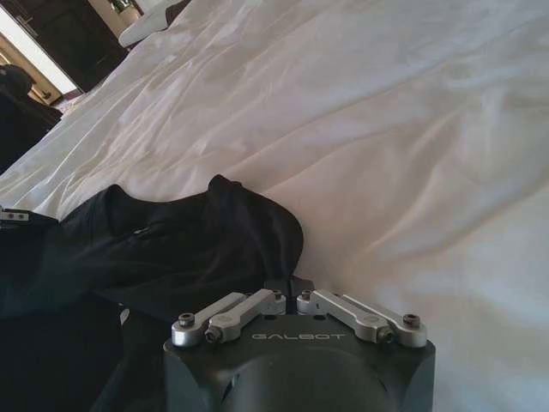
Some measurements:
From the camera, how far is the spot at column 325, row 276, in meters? Approximately 0.218 m.
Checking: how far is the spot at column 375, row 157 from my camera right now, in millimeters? Estimated at 262 mm.
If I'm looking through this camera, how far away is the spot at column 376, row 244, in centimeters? About 21.5 cm from the camera.
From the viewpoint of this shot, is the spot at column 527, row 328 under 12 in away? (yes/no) yes
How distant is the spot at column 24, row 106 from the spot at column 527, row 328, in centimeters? 367.0 cm
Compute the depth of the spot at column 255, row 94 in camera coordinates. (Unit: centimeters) 40.8 cm or so.
